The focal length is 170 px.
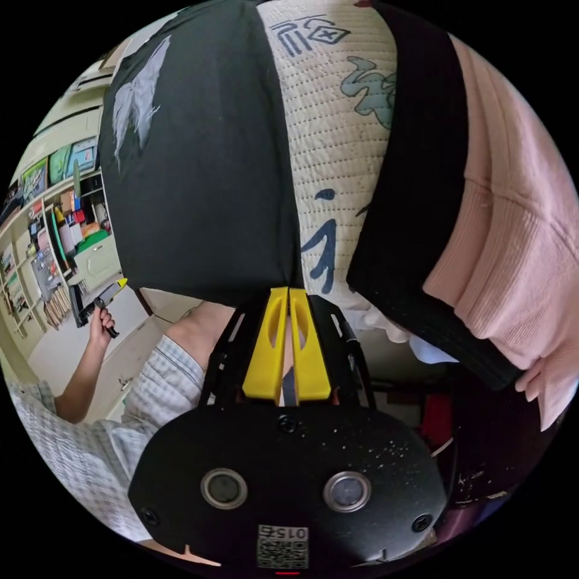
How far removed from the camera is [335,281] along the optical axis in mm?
180

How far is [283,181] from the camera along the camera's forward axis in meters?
0.14

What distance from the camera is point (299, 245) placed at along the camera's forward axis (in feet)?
0.56

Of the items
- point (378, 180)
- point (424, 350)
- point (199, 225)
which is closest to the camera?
point (378, 180)

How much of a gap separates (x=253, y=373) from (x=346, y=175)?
0.15 metres

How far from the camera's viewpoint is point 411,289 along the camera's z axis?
0.11 metres

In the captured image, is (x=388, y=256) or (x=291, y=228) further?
(x=291, y=228)

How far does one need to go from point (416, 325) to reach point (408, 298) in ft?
0.08

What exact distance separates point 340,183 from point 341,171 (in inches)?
0.42

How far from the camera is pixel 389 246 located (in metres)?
0.11

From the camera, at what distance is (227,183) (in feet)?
0.49

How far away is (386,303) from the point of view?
0.13 metres

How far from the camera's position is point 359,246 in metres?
0.14

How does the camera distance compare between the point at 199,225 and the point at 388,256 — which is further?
the point at 199,225

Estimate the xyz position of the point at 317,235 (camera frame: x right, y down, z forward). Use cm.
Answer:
(2.6, -5.7, 16.0)

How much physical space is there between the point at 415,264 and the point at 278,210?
0.434 feet

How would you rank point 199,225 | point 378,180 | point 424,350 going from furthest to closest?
point 199,225
point 424,350
point 378,180

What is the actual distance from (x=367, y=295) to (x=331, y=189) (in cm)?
9.9

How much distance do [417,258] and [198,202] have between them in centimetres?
22.7

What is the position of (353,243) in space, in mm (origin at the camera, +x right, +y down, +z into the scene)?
(58, -46, 148)

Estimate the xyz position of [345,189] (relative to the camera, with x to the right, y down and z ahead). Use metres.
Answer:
(0.046, -0.088, 0.125)

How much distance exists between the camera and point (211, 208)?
171mm

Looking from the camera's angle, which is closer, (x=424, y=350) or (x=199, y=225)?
(x=424, y=350)
